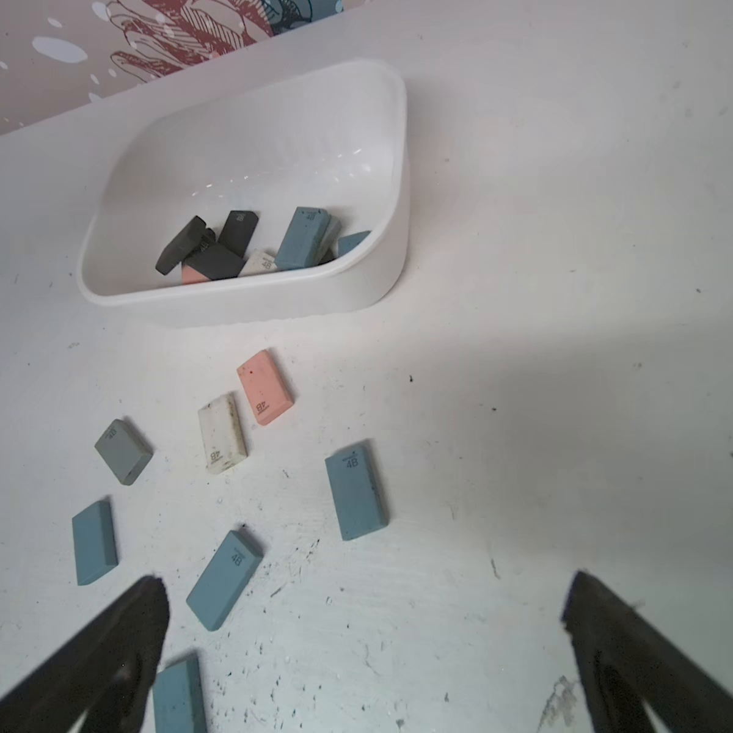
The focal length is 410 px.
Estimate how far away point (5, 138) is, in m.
0.589
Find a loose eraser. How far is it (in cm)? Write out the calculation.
Pixel: (356, 493)
Edges: (332, 496), (379, 485)
Size in the image = √((379 − 332)² + (496 − 485)²) = 48 px
True size ≈ 2.8 cm
Depth = focal length × true size ÷ size in the image = 410 × 2.8 ÷ 48 = 23.9 cm
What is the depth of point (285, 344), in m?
0.297
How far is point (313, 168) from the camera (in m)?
0.345
